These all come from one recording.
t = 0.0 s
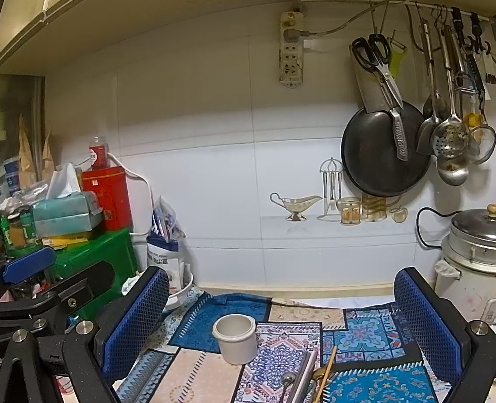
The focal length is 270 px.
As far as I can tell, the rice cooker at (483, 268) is 0.384 m from the camera.
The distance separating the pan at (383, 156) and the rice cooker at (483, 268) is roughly 0.349 m.
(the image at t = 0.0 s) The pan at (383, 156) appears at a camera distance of 0.550 m.
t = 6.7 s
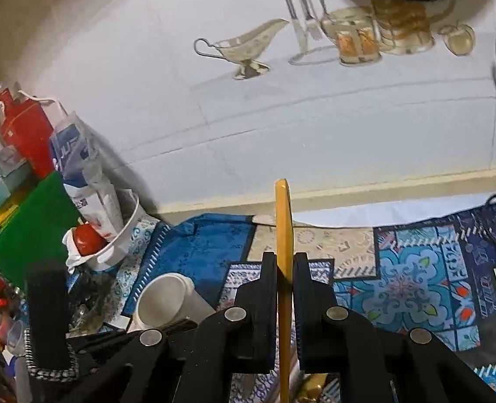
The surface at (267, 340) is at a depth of 0.071 m.
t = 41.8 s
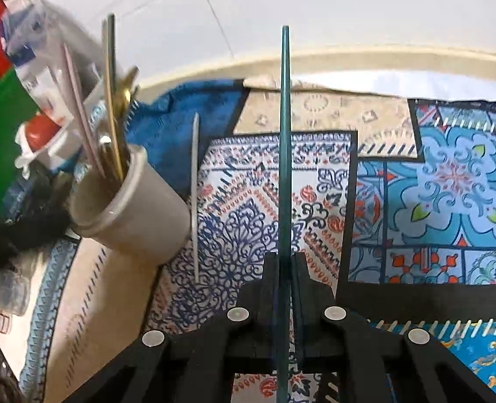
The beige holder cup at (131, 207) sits 0.193 m from the camera.
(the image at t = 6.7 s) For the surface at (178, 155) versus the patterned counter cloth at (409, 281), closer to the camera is the patterned counter cloth at (409, 281).
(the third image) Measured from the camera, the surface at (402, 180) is 0.208 m away.
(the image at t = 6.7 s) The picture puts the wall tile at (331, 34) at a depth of 0.269 m.
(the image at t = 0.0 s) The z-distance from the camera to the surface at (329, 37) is 0.567 m.
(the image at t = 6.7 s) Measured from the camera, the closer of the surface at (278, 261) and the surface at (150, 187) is the surface at (278, 261).
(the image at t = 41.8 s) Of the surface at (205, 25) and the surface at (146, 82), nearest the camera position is the surface at (205, 25).
